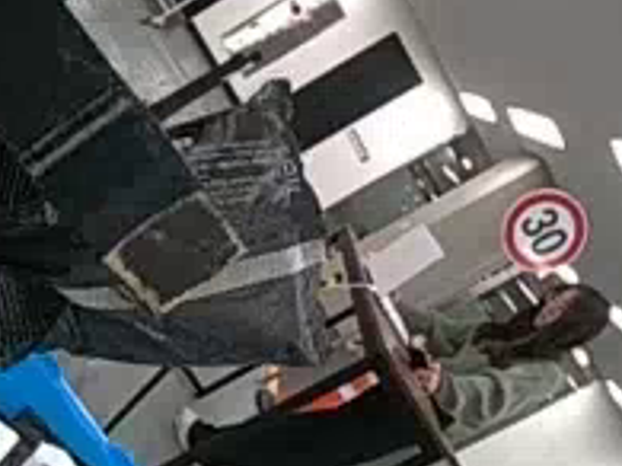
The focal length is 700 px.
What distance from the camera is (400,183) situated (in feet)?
22.73

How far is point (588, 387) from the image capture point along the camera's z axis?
727.3cm

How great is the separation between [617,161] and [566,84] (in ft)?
1.99

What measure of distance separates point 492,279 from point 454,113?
1807 mm

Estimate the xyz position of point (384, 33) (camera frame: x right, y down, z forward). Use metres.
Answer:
(0.687, -1.896, 6.620)

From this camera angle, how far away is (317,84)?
22.124ft

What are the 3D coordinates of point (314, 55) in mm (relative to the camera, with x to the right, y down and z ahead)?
(21, -1695, 6645)

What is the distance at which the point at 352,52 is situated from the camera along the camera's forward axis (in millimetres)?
6650

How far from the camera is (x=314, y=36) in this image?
659.1 centimetres

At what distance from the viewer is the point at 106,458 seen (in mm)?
561

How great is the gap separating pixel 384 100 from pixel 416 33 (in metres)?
0.69

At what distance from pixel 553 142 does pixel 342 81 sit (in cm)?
218.5

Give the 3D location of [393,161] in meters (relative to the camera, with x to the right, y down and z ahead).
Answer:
(0.808, -0.709, 6.893)

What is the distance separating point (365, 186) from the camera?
6928 mm

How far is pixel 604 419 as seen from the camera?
723.5 centimetres

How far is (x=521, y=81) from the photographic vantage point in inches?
214.00
